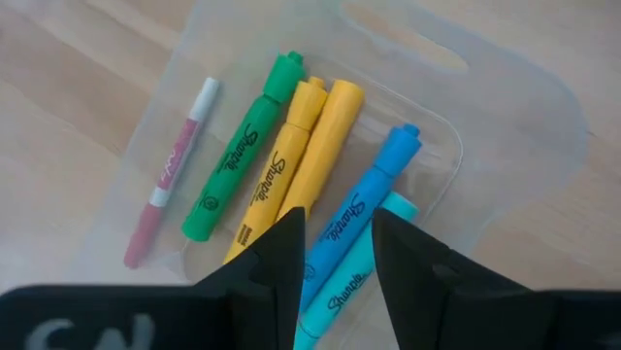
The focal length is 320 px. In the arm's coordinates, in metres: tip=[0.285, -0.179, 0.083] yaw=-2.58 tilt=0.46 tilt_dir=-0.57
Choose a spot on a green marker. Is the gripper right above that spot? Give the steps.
Green marker: pixel (238, 155)
Spot straight below the gripper: (353, 212)
Gap right in the picture ≈ -0.067 m
Gap up in the picture ≈ 0.033 m
Picture right, in the arm's axes = (cos(yaw), sin(yaw)) = (cos(-2.58), sin(-2.58)) = (-0.846, -0.533)
Picture up, in the arm's axes = (-sin(yaw), cos(yaw)) = (0.533, -0.846)
Move = gap right × picture right + gap up × picture up = -0.067 × (-0.846, -0.533) + 0.033 × (0.533, -0.846) = (0.074, 0.008) m
Goal = tip + move = (0.285, -0.179) + (0.074, 0.008) = (0.359, -0.171) m
Distance to move = √(0.074² + 0.008²) = 0.074 m
Lined up (within 0.02 m)? 0.074 ≥ 0.02, so no
